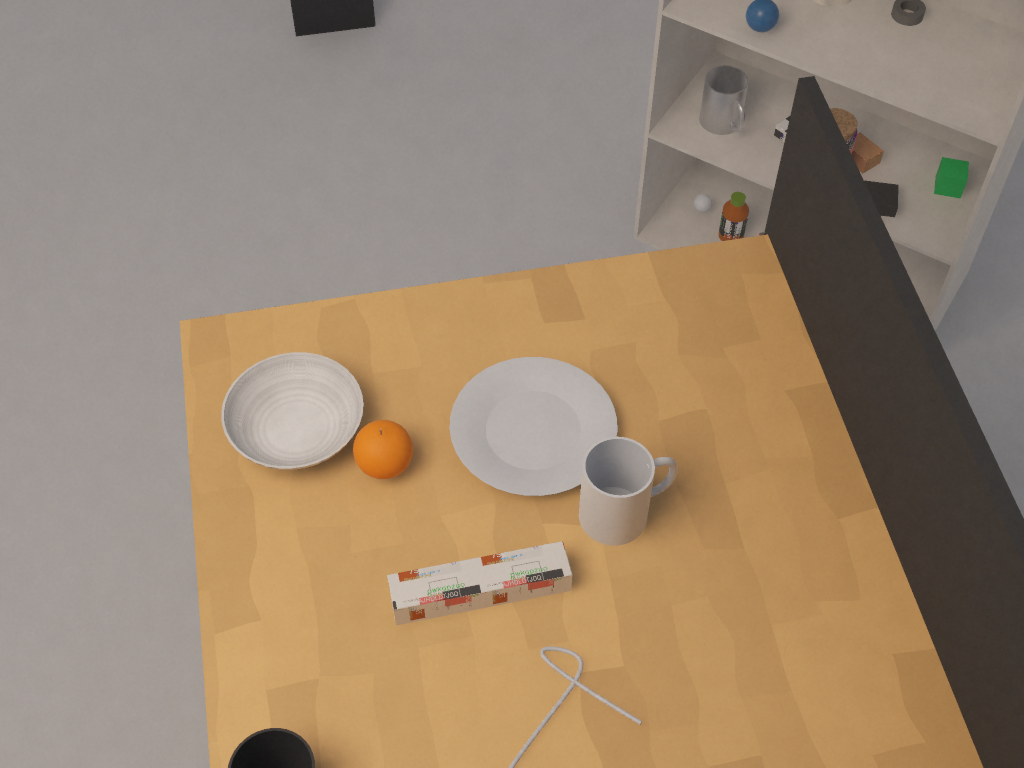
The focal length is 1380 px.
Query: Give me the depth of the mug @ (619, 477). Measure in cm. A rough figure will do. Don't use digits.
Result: one hundred sixty-three centimetres
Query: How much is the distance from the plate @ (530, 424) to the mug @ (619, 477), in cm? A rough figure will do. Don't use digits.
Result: fourteen centimetres
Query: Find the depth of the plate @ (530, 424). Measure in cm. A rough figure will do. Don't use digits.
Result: one hundred seventy centimetres
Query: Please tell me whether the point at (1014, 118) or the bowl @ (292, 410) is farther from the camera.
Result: the point at (1014, 118)
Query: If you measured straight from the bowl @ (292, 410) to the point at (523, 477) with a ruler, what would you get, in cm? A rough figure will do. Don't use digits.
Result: thirty centimetres
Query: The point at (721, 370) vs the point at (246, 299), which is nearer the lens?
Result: the point at (721, 370)
